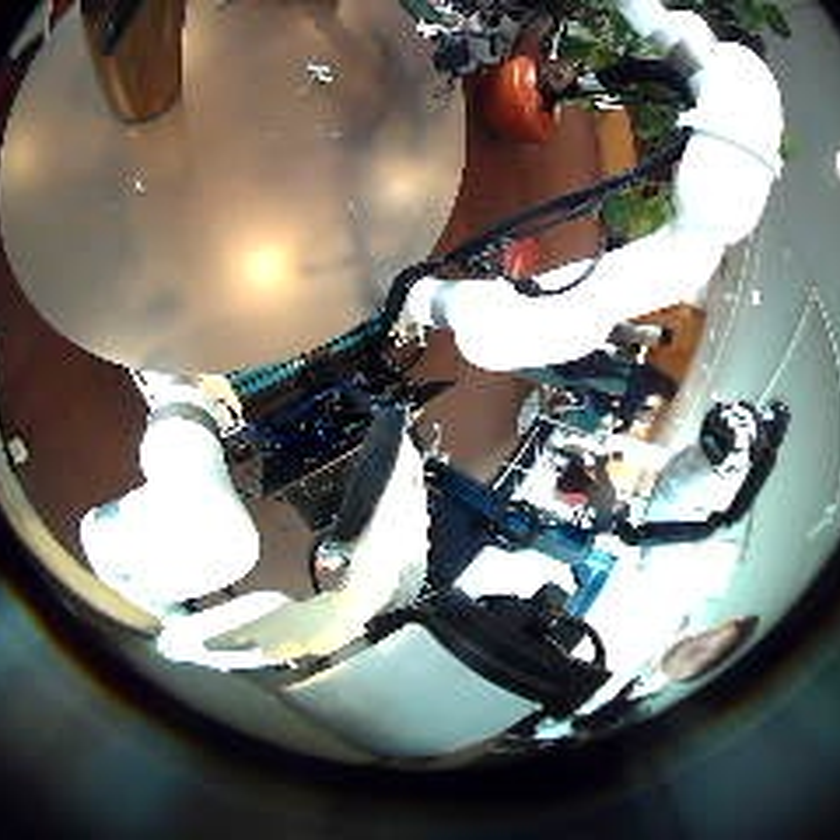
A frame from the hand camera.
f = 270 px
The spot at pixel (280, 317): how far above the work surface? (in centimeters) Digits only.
0.0
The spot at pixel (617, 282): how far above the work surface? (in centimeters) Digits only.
33.5
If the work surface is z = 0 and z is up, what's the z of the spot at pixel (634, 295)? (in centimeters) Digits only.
35.8
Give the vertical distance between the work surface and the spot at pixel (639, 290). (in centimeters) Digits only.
36.3
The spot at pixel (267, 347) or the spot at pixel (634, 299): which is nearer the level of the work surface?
spot at pixel (267, 347)
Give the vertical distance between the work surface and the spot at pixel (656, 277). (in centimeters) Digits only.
38.5
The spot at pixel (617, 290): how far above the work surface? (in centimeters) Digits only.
33.6
